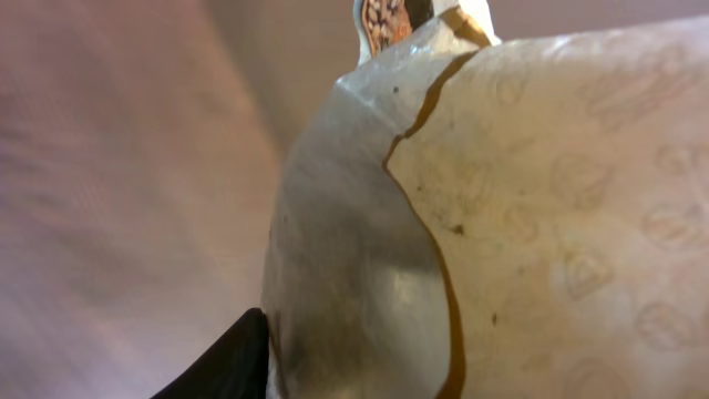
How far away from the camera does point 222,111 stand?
44.0 centimetres

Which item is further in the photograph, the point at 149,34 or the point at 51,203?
the point at 149,34

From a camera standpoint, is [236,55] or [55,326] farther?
[236,55]

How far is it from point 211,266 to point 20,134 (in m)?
0.18

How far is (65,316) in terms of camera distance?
25.7 cm

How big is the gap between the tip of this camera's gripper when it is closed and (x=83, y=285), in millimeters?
273

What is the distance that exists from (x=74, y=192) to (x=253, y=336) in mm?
301

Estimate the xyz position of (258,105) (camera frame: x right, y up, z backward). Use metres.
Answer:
(-0.126, 0.125, -0.488)

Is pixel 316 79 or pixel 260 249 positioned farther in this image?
pixel 316 79

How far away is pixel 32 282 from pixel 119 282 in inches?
2.10

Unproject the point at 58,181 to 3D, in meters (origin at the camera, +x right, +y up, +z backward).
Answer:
(-0.238, 0.014, -0.288)

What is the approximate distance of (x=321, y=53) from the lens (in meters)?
0.43

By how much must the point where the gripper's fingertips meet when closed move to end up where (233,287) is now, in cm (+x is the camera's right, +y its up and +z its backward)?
(-11.7, -5.4, -26.2)

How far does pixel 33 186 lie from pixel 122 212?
6.2 cm

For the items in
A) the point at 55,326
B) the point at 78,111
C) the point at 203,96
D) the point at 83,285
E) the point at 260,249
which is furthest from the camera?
the point at 203,96

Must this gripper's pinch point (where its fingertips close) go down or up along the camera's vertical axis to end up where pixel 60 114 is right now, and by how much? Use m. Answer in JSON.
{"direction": "up", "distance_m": 0.107}

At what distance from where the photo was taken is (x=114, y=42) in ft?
1.23

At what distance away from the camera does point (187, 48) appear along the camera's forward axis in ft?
1.45

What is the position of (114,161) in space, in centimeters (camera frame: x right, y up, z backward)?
(-21.6, 3.4, -32.6)

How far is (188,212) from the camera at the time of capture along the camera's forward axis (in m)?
0.36

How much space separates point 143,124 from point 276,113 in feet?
0.58

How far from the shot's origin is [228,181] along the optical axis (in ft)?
1.33

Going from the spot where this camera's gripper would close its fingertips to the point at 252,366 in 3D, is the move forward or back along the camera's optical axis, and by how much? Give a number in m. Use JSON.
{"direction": "back", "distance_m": 0.020}

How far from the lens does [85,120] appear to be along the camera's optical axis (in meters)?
0.32

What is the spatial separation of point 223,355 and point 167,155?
13.71 inches

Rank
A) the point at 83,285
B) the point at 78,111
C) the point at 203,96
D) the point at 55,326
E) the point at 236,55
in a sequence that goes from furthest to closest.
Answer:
the point at 236,55 > the point at 203,96 > the point at 78,111 > the point at 83,285 > the point at 55,326

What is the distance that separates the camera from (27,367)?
23.4 cm
